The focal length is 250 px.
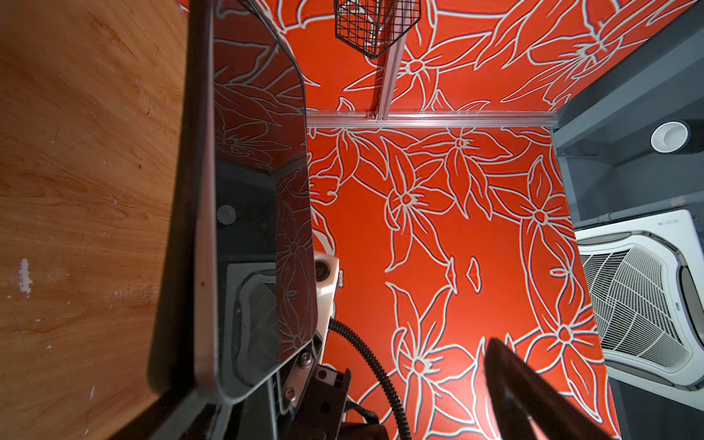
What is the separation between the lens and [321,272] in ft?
0.770

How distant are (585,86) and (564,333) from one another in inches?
24.10

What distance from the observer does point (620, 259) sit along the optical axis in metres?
1.539

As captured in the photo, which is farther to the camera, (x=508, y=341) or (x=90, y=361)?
(x=508, y=341)

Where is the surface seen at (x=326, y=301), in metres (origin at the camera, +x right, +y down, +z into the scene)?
(-0.027, 0.078, 0.230)

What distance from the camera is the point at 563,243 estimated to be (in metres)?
0.690

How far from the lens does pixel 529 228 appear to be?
699mm

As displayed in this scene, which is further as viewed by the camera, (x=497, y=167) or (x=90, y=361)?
(x=497, y=167)

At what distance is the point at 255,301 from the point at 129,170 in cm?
35.0

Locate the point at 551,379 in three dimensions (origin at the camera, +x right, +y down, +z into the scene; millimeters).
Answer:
(485, 388, 612)

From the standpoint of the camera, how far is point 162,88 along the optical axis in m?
0.374

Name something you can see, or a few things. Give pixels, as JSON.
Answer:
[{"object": "dark phone case", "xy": [253, 191]}]

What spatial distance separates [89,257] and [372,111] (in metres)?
0.671

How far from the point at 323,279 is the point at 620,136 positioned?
324.7 centimetres

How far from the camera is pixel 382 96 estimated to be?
64.9cm

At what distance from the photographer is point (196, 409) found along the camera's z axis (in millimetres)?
72

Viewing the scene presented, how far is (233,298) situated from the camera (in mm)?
76

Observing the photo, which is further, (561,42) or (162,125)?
(561,42)
